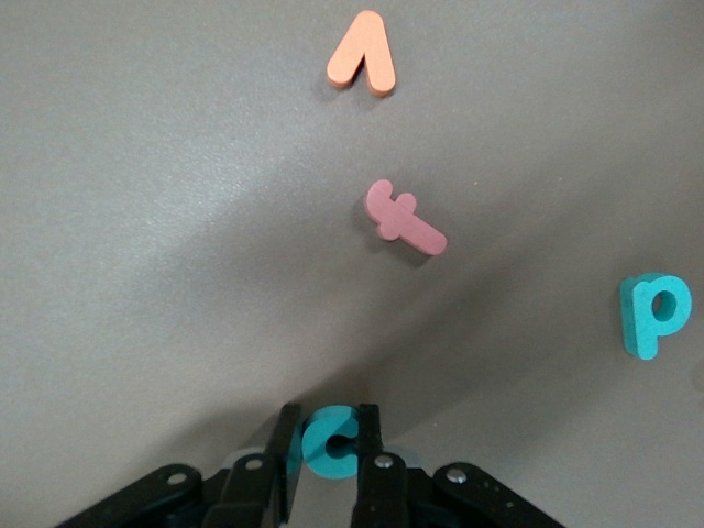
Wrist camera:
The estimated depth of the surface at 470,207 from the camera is 6.1 inches.
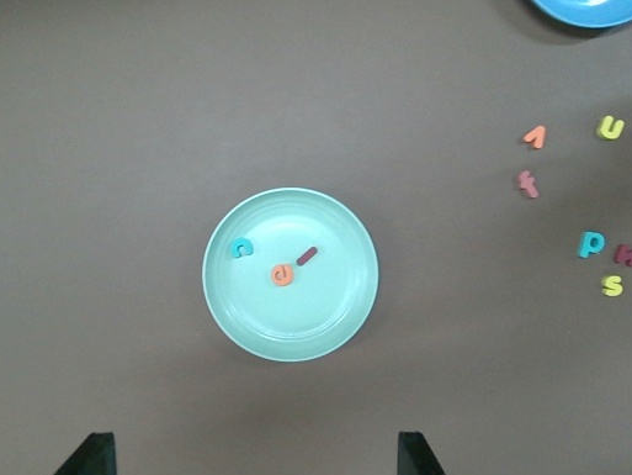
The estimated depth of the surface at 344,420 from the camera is 22.5 inches.
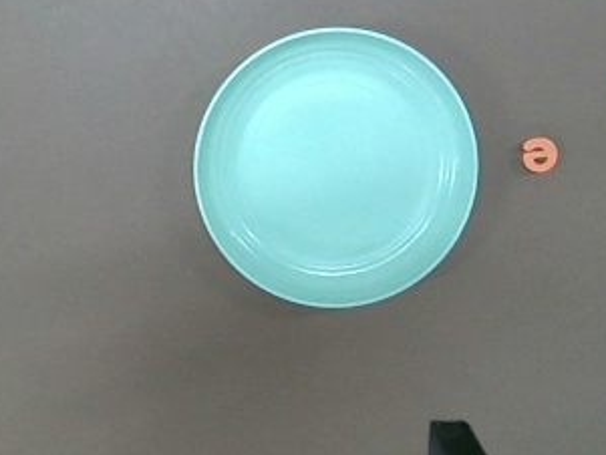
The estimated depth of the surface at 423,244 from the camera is 22.3 inches.
